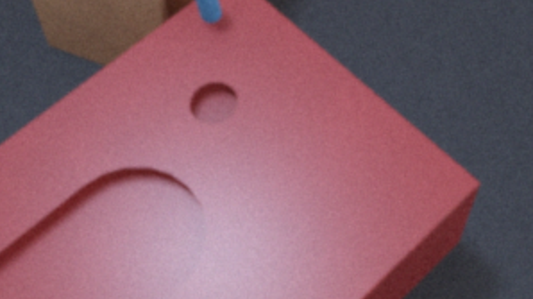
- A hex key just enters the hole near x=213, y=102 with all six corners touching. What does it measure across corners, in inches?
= 0.7
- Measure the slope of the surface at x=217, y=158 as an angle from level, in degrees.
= 0
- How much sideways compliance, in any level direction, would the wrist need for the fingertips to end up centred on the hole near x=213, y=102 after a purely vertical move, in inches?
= 5.0
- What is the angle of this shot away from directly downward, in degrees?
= 27
